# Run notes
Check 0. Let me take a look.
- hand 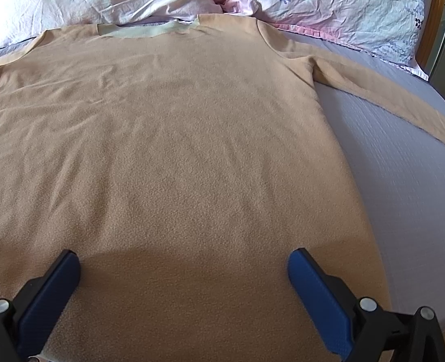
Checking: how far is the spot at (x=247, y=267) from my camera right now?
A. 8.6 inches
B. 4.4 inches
B.
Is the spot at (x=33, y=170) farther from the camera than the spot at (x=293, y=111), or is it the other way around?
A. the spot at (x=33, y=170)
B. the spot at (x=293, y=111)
B.
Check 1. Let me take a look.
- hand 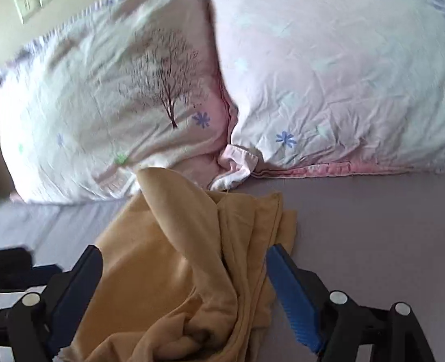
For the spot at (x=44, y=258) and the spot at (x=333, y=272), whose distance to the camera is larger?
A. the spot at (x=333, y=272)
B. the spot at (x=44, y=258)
B.
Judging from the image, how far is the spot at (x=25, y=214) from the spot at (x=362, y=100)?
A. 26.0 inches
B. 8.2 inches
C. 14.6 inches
A.
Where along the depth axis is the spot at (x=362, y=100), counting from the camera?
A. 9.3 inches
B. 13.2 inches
A.
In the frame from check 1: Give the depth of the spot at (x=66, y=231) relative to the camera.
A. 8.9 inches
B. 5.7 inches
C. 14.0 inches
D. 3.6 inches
C.
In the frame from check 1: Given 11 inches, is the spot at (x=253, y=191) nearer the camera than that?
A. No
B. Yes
A.
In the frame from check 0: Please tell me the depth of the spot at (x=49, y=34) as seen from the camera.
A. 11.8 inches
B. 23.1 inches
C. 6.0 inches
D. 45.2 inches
A.
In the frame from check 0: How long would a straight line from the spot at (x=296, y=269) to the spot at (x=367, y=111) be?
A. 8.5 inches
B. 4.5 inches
A.
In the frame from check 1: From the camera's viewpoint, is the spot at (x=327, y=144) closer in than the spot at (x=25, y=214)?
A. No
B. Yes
B.
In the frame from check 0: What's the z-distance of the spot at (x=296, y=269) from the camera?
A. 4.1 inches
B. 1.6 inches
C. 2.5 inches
A.
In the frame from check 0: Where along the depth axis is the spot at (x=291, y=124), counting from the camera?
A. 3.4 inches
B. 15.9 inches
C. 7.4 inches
C.
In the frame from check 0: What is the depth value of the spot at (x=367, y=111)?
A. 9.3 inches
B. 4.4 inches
A.
